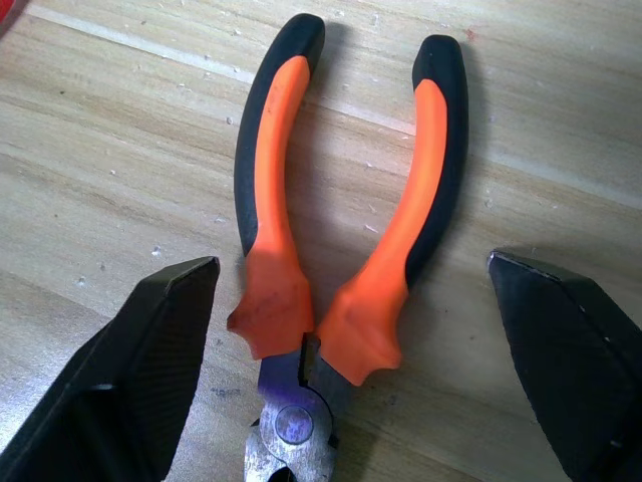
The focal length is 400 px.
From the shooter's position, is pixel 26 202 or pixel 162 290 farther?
pixel 26 202

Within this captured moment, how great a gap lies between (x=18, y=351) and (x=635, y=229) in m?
0.177

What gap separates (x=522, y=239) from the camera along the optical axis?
4.19 inches

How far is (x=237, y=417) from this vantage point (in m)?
0.105

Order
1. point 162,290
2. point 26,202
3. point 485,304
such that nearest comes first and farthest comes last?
point 162,290 → point 485,304 → point 26,202

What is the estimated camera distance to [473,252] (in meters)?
0.107

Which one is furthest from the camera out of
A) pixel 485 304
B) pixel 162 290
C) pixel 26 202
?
pixel 26 202

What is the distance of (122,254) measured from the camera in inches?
4.71

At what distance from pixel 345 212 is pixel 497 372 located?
0.058 meters

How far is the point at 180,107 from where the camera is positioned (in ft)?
0.420

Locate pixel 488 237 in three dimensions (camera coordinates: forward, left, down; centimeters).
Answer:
(10.8, -4.7, -0.1)

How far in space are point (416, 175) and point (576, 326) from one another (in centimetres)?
4.7

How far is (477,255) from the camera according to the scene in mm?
107

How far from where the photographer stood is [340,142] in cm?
11.8

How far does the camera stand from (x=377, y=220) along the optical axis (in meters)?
0.113

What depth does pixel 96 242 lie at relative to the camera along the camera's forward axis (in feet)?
0.397

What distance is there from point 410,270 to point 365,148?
4.3 cm

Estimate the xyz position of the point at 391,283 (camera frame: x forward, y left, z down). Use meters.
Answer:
(0.091, -0.018, 0.010)

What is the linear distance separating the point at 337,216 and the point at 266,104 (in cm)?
3.6

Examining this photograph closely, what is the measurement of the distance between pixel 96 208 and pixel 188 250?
0.034 meters

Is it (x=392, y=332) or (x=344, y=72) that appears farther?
(x=344, y=72)

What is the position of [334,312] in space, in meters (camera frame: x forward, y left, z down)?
(0.093, -0.004, 0.017)

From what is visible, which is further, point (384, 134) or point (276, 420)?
point (384, 134)
